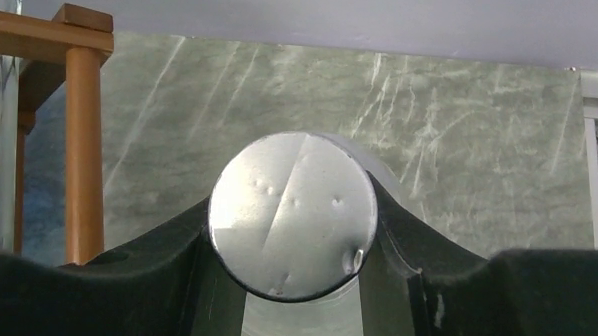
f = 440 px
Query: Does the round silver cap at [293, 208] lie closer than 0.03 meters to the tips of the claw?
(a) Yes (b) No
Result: b
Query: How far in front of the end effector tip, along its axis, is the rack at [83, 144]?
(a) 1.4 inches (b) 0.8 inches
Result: b
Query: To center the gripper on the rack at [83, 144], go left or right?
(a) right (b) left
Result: b
